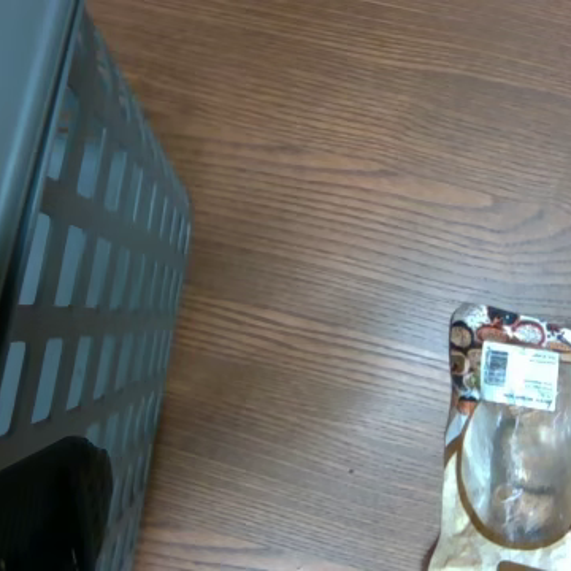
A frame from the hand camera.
[request] In comparison with the white barcode label, is the grey basket at (15, 200) positioned left or right in the photo?
[reply] Left
[request] If the grey basket at (15, 200) were slid to the white barcode label, which way would it move in the image, down or up?
[reply] Down
[request] Is the white barcode label less than 20 mm wide?
[reply] No
[request] The white barcode label is fixed. To meet it, should the grey basket at (15, 200) go farther from the camera or closer to the camera? Reply with one of those two words.
[reply] Farther
